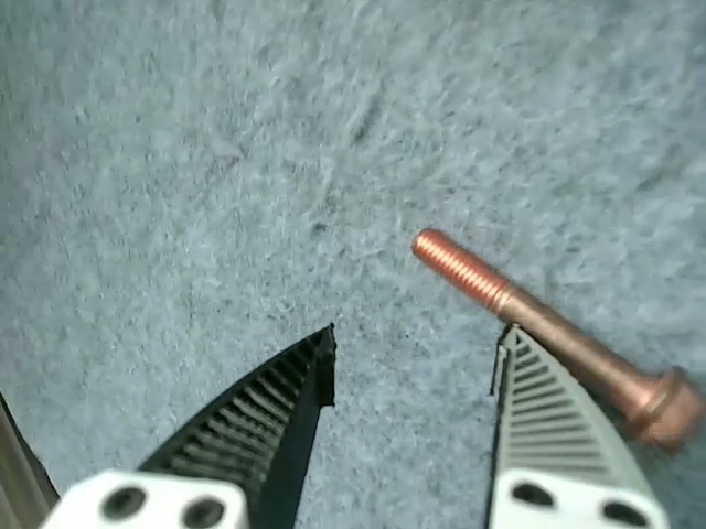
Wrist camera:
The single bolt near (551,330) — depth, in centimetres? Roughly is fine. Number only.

12

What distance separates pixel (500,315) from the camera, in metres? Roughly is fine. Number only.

0.13

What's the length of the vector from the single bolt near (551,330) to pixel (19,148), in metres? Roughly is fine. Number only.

0.29

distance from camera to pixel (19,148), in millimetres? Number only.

272

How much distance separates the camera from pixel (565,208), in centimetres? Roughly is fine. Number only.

12

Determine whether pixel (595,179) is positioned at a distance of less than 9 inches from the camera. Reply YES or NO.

YES

